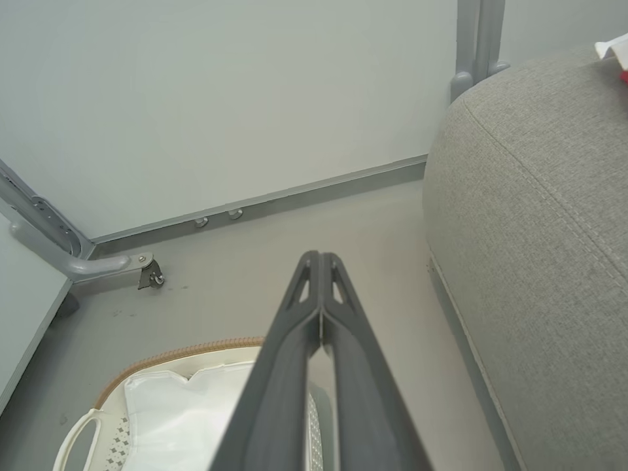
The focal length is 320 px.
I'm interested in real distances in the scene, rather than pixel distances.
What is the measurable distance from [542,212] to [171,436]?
0.513m

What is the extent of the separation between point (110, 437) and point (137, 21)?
0.620 m

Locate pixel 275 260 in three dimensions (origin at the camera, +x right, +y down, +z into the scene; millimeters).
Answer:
(-85, 55, 710)

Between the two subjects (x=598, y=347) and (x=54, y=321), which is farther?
(x=54, y=321)

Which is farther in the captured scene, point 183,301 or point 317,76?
point 183,301

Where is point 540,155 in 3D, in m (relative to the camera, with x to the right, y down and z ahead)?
(0.176, -0.063, 0.249)

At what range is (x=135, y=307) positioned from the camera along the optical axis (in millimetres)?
725

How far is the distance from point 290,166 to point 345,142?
131 millimetres

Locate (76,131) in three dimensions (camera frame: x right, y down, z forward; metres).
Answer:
(-0.476, -0.208, 0.621)

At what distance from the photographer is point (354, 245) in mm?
676

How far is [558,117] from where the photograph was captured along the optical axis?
0.256m

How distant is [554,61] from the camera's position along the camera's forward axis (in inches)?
12.26

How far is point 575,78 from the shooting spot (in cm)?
27.5

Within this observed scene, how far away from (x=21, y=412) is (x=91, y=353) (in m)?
0.164

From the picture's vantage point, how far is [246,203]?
0.772 meters

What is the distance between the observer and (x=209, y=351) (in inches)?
16.74

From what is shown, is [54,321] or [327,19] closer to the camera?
[327,19]

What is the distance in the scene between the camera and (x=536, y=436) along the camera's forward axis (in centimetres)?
24.5

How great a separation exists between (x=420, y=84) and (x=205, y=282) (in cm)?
60.2

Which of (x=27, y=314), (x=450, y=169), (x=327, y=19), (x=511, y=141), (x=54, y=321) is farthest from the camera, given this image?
(x=54, y=321)

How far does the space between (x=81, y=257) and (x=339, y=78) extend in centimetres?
75.3

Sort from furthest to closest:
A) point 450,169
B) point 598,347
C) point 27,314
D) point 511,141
point 27,314 > point 450,169 > point 511,141 > point 598,347

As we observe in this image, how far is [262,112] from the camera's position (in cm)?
61.9
